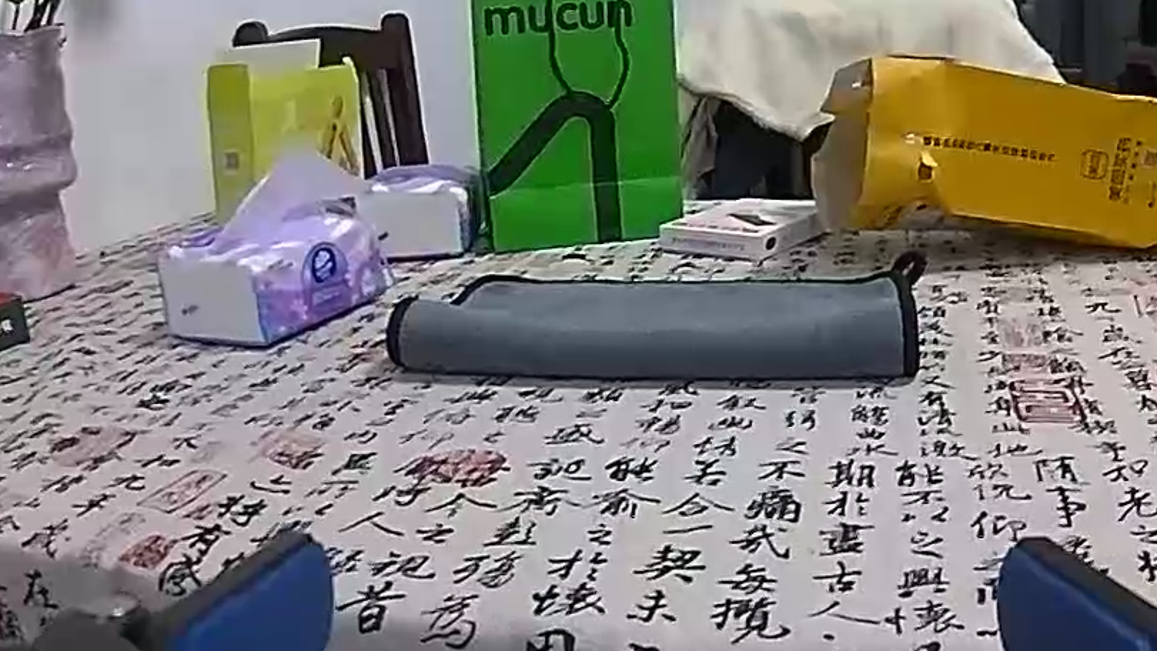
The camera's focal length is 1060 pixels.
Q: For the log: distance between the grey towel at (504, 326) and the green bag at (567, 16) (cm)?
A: Around 39.2 cm, point to point.
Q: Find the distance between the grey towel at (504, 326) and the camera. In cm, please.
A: I'd say 58.5 cm.
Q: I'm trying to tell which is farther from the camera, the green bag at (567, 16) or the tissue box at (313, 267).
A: The green bag sits farther back.
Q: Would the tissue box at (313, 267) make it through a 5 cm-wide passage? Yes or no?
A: no
